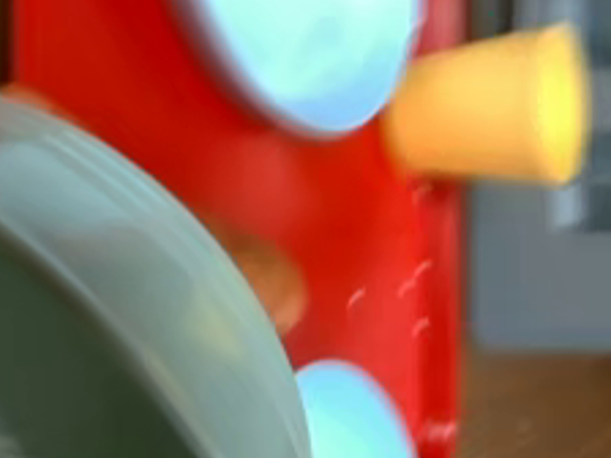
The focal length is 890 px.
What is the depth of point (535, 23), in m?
0.523
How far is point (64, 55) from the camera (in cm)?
27.0
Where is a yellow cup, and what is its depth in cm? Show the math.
Location: (486, 118)
Endpoints: (485, 42), (485, 175)
Span in the image = 175 - 42 = 133 px
Real span ~ 6.2 cm
Depth = focal length * real span / span in the image = 890 * 6.2 / 133 = 41.5 cm
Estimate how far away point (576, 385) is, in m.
0.746
